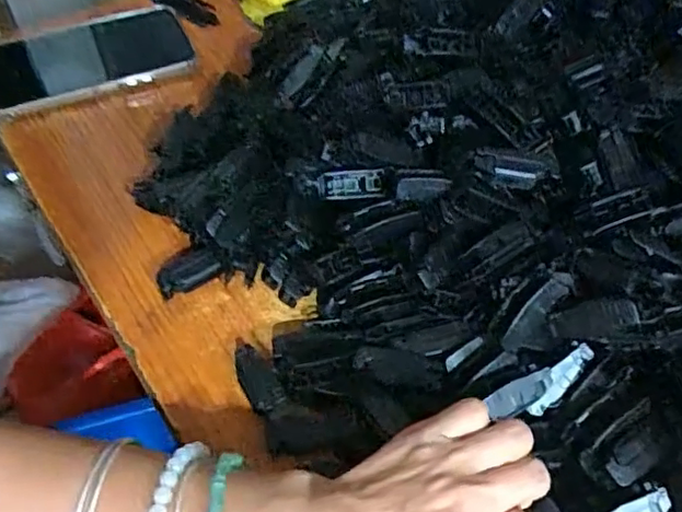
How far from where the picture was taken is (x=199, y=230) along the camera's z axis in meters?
0.408

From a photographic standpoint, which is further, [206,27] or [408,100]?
[206,27]

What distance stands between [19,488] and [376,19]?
37.2cm

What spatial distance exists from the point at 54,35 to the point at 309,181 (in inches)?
11.64

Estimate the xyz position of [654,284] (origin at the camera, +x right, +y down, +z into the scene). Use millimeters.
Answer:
(171, 16, 337)

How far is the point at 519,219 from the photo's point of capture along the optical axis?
1.151ft

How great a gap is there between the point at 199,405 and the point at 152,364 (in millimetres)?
39

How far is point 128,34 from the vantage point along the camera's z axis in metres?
0.542

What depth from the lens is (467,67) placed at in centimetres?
40.9

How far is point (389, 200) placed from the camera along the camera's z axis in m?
0.366

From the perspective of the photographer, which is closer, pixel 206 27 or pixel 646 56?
pixel 646 56

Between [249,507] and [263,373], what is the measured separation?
0.094 meters

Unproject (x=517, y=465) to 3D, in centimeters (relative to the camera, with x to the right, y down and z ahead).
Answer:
(7.9, 9.3, 27.9)

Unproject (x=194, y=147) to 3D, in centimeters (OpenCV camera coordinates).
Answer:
(-10.0, -7.4, 43.8)

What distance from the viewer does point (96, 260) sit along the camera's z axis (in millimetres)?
416

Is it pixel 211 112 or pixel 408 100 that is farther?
pixel 211 112

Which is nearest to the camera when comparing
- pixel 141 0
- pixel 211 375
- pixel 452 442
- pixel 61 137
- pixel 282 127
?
pixel 452 442

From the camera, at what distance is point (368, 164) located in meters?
0.381

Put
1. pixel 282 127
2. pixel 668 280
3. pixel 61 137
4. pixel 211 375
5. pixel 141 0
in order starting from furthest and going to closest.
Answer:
pixel 141 0 → pixel 61 137 → pixel 282 127 → pixel 211 375 → pixel 668 280

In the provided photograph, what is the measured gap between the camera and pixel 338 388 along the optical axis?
1.151ft

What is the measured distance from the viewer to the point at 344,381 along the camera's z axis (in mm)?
351

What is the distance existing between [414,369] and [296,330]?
7.6 cm
